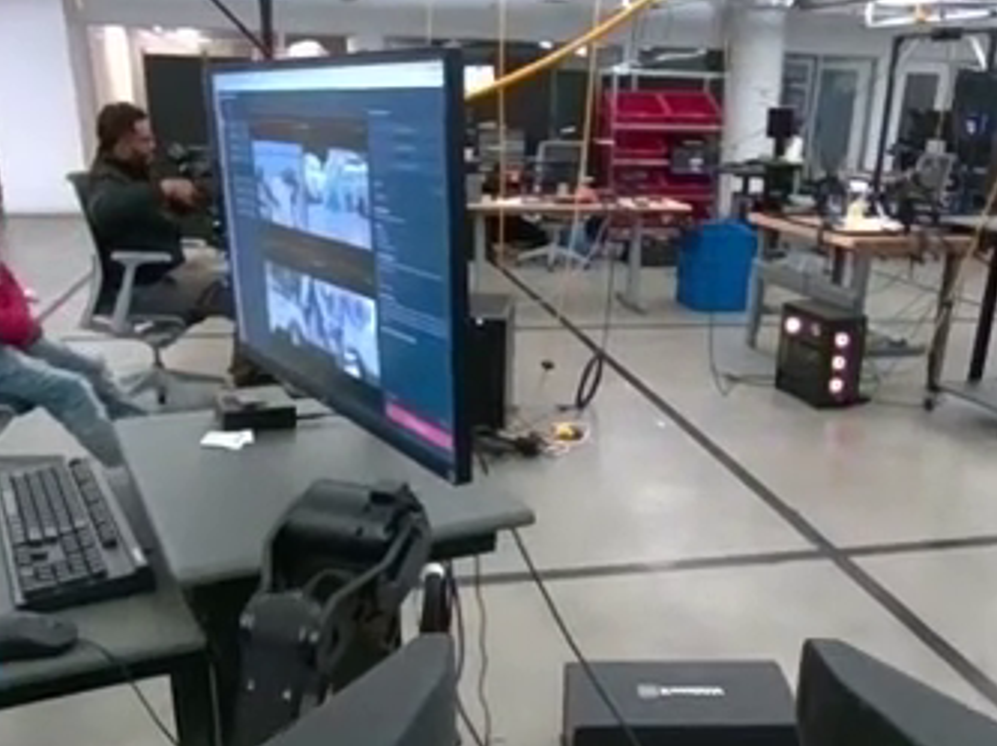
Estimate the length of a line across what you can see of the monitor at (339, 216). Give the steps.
True span ≈ 41.0 cm
Edge pixels: (336, 59), (345, 416)
Span in pixels = √((345 − 336)² + (416 − 59)²) = 357 px
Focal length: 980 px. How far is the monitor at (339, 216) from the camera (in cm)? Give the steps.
Distance from the camera = focal length × true span / span in pixels = 980 × 41.0 / 357 = 112.5 cm
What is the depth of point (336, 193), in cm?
111.1
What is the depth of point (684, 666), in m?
2.40
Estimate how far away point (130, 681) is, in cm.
109.1
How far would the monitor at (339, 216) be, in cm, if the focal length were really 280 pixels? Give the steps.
Distance from the camera = focal length × true span / span in pixels = 280 × 41.0 / 357 = 32.2 cm
